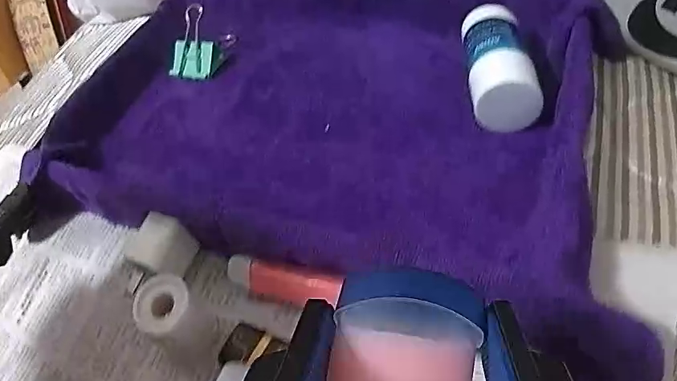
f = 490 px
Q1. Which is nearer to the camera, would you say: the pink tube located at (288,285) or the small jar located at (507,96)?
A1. It looks like the pink tube is nearer.

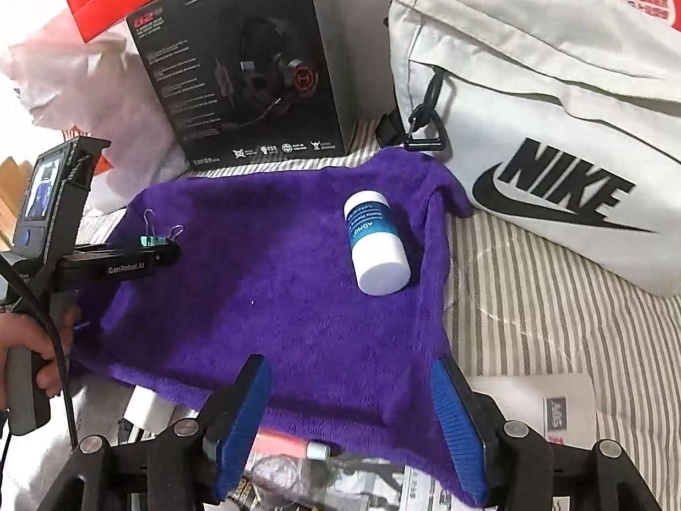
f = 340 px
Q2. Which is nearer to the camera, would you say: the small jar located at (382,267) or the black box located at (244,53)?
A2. It looks like the small jar is nearer.

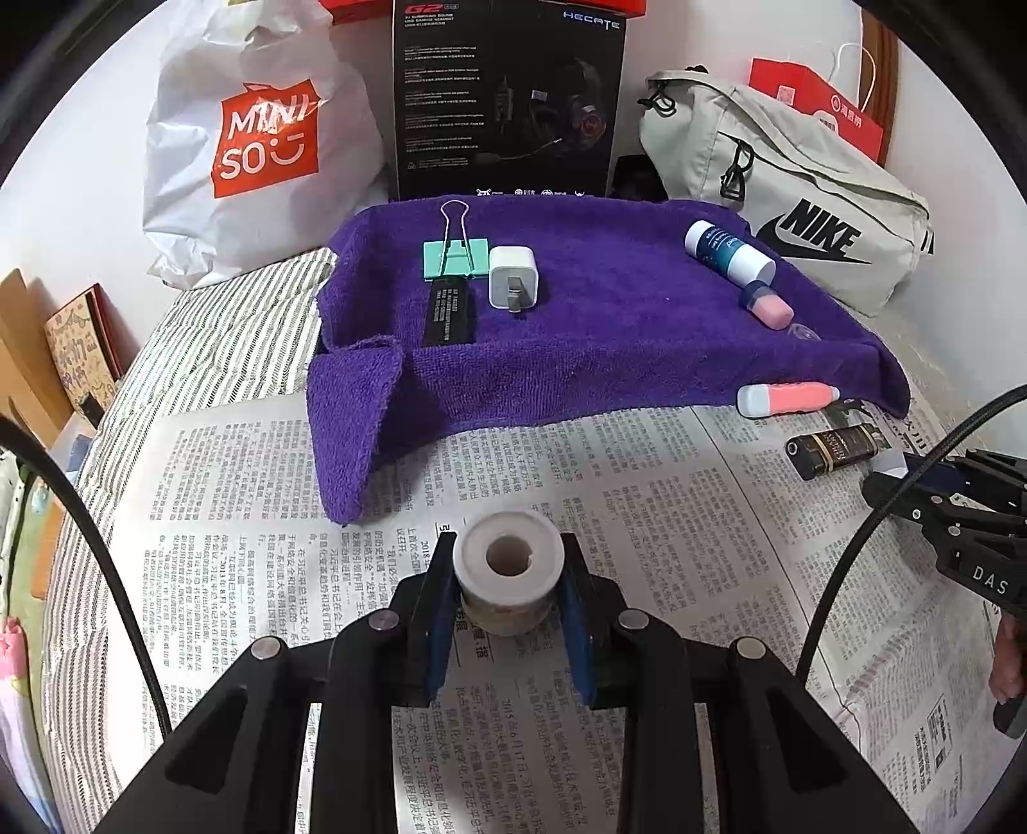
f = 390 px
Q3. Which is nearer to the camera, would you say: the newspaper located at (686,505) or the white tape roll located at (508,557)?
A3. It looks like the white tape roll is nearer.

